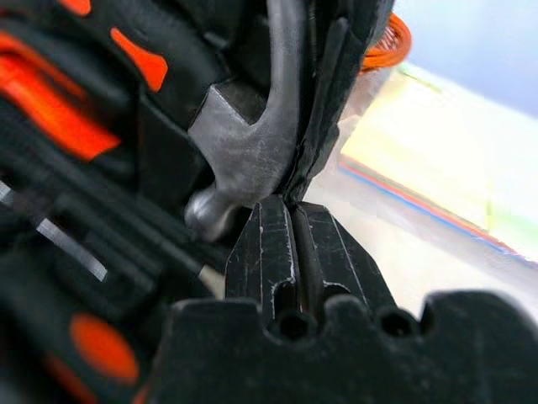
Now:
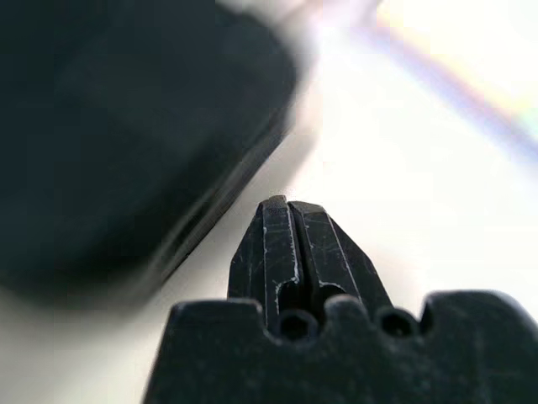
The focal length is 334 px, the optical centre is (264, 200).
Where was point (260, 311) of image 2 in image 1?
on the gripper
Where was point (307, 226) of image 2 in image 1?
on the gripper
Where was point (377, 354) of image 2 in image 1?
on the gripper
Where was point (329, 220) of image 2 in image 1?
on the gripper
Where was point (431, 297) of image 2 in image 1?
on the gripper
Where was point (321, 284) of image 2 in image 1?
on the gripper
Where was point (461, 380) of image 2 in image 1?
on the gripper
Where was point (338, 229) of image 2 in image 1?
on the gripper
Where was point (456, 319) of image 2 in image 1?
on the gripper
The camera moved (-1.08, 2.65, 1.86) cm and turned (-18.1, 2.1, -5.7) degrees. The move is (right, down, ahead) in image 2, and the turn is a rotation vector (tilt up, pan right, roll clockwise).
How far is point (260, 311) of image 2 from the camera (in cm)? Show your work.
Match in image 1: it moves with the camera, so can't triangulate
Depth by eye ≈ 6.3 cm
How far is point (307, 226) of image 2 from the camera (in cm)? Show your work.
Match in image 1: it moves with the camera, so can't triangulate
Depth by eye ≈ 8.0 cm
